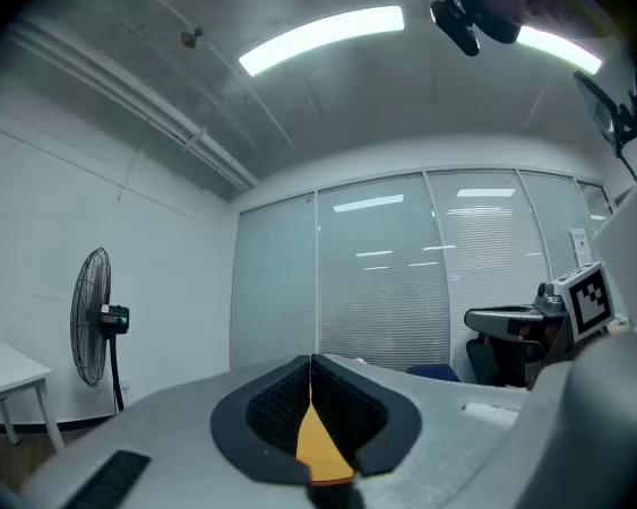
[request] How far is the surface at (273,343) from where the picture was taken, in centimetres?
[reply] 156.1 centimetres
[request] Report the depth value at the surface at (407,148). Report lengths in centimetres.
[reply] 160.7 centimetres
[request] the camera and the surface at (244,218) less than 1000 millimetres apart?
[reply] No
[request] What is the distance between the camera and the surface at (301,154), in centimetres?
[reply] 211.7 centimetres
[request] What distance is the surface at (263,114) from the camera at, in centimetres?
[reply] 205.4 centimetres
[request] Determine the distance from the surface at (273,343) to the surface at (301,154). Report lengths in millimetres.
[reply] 2317 millimetres
